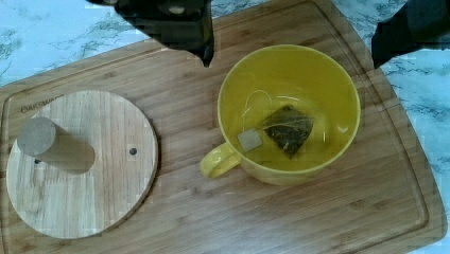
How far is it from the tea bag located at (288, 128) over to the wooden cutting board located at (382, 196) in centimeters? roughly 10.5 cm
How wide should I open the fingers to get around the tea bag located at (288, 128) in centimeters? roughly 4.0 cm
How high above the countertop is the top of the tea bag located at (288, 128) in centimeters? roughly 3.0 cm
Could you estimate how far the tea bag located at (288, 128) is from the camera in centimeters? roughly 31.6 cm
